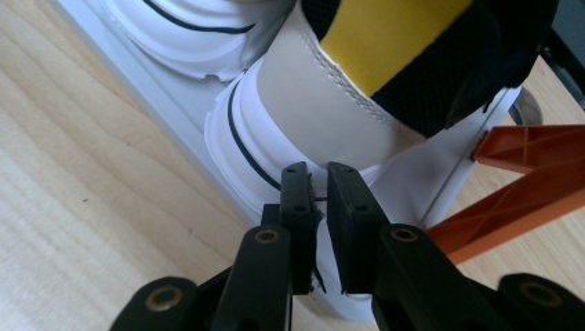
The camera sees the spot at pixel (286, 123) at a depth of 10 cm.
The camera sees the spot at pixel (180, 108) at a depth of 14 cm.
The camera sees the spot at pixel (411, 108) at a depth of 9 cm.
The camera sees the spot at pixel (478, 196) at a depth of 21 cm.
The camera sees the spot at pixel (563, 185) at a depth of 12 cm.
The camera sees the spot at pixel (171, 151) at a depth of 14 cm.
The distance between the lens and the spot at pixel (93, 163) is 13 cm.
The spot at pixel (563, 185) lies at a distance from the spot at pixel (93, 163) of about 19 cm.
